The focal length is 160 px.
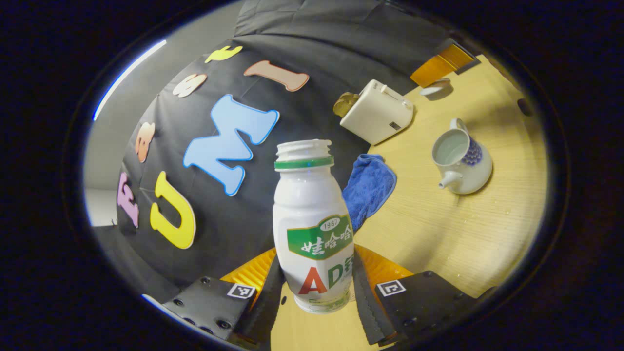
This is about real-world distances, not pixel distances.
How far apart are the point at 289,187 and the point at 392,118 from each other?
1.354 ft

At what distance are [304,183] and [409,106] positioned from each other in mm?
443

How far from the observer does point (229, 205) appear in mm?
530

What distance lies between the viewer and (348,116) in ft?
1.523

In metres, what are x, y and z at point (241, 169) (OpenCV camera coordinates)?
(-0.260, -0.039, 0.535)

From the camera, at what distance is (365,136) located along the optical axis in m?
0.528

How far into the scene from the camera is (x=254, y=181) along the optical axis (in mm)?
543

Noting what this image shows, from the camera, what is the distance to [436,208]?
0.582 feet

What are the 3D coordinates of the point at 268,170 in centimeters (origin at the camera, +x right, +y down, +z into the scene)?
(-15.6, -3.2, 55.0)

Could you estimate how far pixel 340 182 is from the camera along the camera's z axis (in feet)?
1.926

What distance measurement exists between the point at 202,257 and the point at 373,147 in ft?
3.099

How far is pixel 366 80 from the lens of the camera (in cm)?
60.5

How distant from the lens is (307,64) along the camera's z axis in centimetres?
56.7

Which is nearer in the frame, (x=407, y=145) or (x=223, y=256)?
(x=407, y=145)

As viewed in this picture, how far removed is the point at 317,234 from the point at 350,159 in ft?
1.780

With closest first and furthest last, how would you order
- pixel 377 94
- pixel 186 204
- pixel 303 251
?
pixel 303 251 < pixel 377 94 < pixel 186 204

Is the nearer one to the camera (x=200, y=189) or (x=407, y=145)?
(x=407, y=145)
